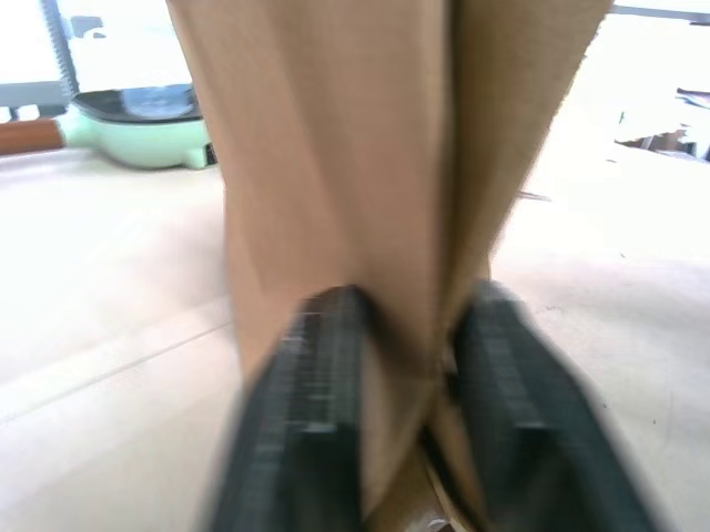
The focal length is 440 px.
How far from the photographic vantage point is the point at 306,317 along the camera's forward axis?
0.228 feet

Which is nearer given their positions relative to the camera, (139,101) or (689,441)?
(689,441)

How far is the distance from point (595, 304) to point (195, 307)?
224mm

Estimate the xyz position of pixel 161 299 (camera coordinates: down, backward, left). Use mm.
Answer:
(18, -236, 105)

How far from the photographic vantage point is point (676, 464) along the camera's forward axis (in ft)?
0.522

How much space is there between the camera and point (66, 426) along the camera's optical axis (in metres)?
0.161

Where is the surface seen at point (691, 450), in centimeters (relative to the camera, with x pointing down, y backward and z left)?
(7.0, -16.5, -12.7)

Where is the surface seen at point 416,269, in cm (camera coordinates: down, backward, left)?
(0.1, -7.3, -1.0)

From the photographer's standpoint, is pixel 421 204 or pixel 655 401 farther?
pixel 655 401

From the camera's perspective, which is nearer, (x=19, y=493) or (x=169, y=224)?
(x=19, y=493)

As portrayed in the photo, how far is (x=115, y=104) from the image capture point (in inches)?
17.52

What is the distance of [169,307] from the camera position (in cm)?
23.0

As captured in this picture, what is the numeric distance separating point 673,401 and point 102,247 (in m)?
0.325

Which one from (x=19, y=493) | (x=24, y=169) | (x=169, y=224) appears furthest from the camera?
(x=24, y=169)

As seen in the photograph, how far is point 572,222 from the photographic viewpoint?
0.354 metres

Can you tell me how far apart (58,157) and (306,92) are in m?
0.477

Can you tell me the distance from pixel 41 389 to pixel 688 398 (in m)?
0.273

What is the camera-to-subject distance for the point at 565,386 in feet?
0.208

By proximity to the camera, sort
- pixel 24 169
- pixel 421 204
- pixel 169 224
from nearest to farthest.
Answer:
pixel 421 204
pixel 169 224
pixel 24 169

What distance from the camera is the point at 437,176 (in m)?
0.066

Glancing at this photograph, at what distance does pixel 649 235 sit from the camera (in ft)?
1.102

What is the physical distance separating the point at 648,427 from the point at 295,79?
0.188 metres

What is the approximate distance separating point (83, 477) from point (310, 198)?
0.416 feet
